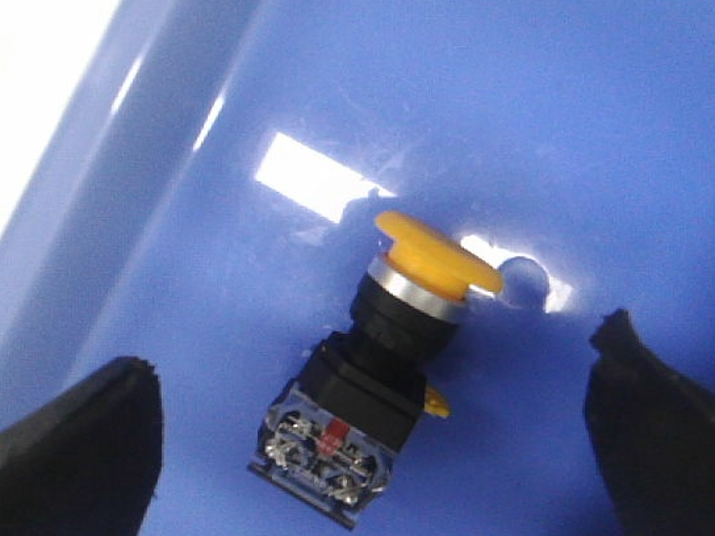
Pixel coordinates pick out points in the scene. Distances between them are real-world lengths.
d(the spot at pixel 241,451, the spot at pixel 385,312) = 0.073 m.
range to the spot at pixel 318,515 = 0.203 m.
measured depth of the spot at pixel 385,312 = 0.164 m.
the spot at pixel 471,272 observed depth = 0.160 m.
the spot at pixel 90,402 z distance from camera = 0.091 m.
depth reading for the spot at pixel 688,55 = 0.182 m.
